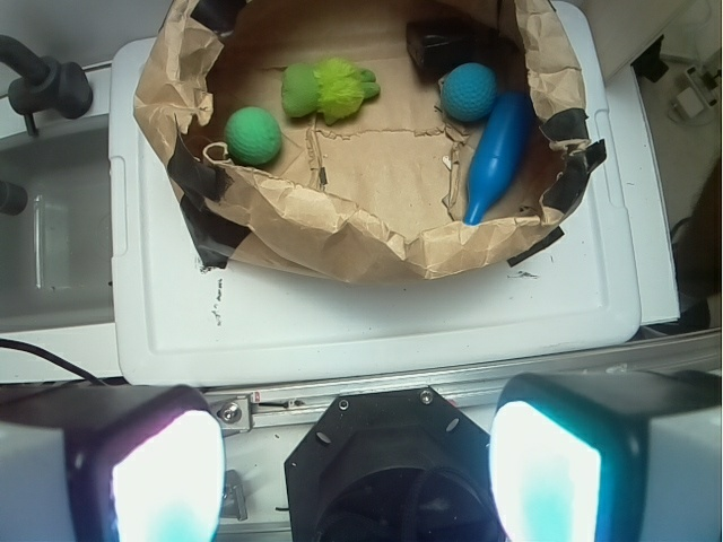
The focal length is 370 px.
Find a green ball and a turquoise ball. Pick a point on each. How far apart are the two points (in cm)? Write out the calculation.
Green ball: pixel (253, 136), depth ≈ 27.2 cm
Turquoise ball: pixel (469, 92), depth ≈ 26.5 cm
Offset across the image ≈ 16.1 cm
Depth offset = 27.2 - 26.5 = 0.7 cm
Distance = sqrt(offset across the image^2 + depth offset^2) = sqrt(16.1^2 + 0.7^2) = 16.1 cm
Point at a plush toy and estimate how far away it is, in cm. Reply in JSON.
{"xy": [329, 89], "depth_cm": 26.9}
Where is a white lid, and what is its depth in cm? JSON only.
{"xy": [373, 316], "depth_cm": 28.0}
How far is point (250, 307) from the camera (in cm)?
28.4
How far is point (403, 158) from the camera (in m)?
0.294
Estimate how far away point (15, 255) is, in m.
0.311
